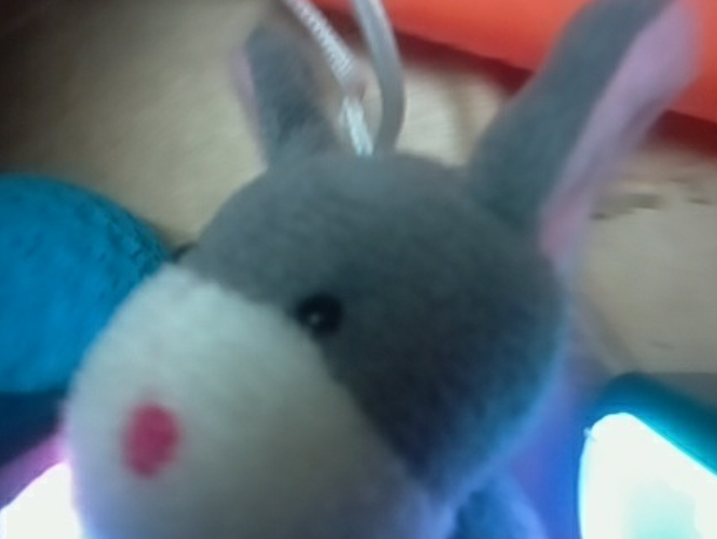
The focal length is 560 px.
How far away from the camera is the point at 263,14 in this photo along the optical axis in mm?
76

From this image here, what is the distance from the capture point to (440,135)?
7.4 centimetres

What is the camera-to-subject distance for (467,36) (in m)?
0.068

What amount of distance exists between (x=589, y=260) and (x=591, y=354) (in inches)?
0.48

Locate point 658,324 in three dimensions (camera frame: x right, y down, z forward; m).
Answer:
(0.039, 0.007, 0.072)

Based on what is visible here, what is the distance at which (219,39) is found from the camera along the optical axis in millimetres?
77

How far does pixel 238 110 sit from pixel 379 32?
22mm

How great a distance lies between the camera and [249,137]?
7.6 centimetres

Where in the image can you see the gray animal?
[339, 381]

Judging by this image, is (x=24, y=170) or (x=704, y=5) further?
(x=24, y=170)

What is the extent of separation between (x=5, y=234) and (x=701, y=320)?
0.087 meters

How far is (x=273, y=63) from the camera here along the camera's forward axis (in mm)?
73

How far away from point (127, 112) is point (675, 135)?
76 millimetres

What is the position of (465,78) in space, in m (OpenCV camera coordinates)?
(0.015, -0.026, 0.074)

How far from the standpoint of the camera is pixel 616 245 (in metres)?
0.073

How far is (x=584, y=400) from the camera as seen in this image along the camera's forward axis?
7.2 centimetres
